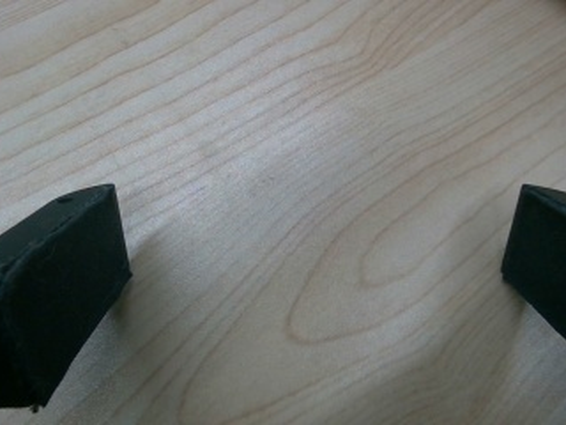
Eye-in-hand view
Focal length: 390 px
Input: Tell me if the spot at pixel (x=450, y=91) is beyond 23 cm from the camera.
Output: no
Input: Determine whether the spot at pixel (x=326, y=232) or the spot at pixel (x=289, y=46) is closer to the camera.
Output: the spot at pixel (x=326, y=232)
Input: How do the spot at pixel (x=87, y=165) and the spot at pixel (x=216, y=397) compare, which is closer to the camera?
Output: the spot at pixel (x=216, y=397)
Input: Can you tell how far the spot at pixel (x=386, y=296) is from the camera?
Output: about 9.4 cm
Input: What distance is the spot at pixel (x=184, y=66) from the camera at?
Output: about 12.1 cm
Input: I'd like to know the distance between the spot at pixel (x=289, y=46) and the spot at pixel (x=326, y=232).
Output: about 6.4 cm
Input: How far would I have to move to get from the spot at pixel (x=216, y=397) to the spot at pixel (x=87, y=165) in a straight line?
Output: about 7.1 cm
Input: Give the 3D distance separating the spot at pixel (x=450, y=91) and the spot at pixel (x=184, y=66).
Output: about 8.3 cm
